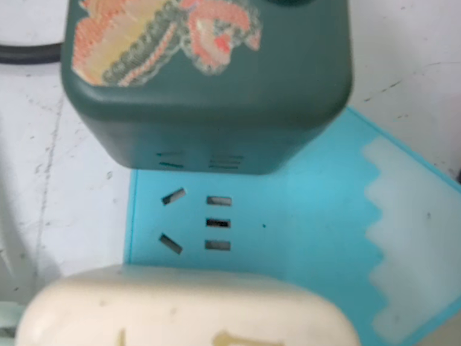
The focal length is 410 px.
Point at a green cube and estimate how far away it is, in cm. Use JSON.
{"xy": [206, 69], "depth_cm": 7.6}
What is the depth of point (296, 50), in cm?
7.7
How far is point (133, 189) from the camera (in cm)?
12.7
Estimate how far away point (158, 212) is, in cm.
12.5
